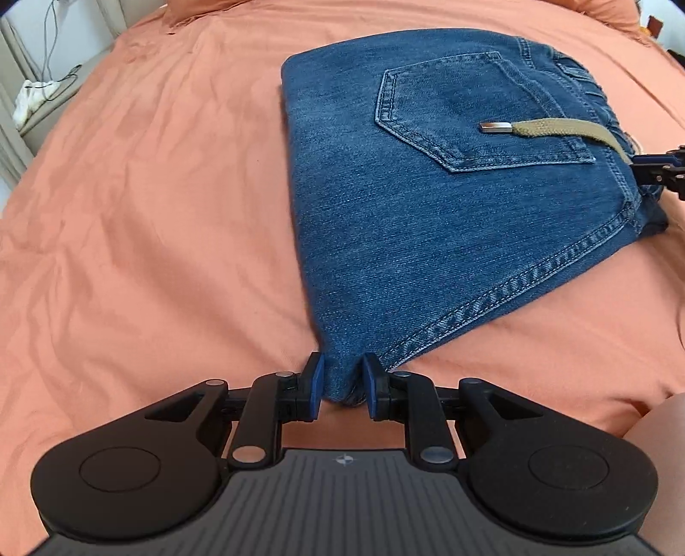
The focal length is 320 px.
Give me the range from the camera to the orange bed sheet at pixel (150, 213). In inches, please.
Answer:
about 7.9 in
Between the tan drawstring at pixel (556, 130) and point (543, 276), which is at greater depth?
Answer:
the tan drawstring at pixel (556, 130)
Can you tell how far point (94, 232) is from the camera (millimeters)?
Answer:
about 203 mm
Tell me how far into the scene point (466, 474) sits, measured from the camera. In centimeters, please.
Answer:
about 5.3 cm
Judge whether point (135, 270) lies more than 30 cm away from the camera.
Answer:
no
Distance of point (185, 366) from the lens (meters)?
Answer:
about 0.156 m
